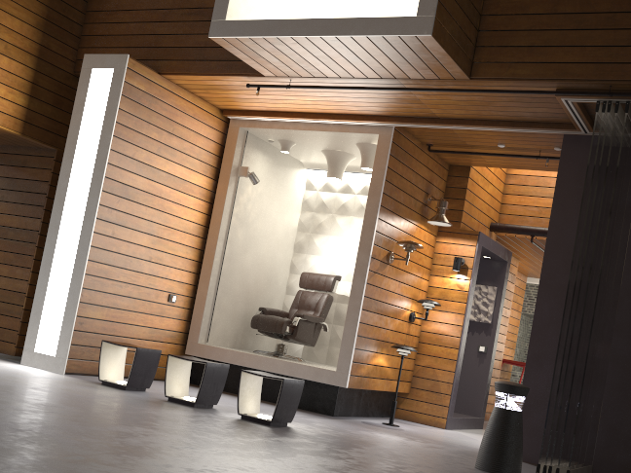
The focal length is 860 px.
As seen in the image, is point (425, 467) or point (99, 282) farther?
point (99, 282)

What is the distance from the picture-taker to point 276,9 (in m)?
7.90

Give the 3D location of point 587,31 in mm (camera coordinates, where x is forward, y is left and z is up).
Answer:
(6771, -2108, 1584)

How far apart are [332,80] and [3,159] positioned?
4.01 m

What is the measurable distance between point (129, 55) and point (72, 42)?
2.49 ft

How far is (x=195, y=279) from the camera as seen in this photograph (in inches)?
377

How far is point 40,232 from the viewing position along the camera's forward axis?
910 cm

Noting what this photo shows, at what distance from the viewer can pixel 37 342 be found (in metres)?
8.16

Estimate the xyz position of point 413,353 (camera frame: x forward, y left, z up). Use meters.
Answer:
(9.98, -1.14, -1.37)

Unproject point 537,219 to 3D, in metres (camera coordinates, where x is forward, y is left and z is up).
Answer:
(11.14, -2.85, 0.22)

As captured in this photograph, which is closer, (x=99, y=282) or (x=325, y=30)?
(x=325, y=30)

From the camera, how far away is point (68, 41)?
9.20 meters

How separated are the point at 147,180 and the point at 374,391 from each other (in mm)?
3383

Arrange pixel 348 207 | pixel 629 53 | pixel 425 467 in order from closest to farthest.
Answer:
pixel 425 467
pixel 629 53
pixel 348 207

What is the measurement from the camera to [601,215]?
6.71 meters

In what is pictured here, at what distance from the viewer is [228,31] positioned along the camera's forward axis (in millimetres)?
7219

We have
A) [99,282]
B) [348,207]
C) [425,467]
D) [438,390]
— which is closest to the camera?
[425,467]

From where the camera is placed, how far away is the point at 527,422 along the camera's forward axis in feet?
25.5

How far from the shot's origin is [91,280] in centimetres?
815

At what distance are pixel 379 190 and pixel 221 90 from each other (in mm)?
1908

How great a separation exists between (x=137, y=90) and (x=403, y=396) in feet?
15.0

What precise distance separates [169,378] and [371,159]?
11.3ft

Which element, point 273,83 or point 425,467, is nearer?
point 425,467
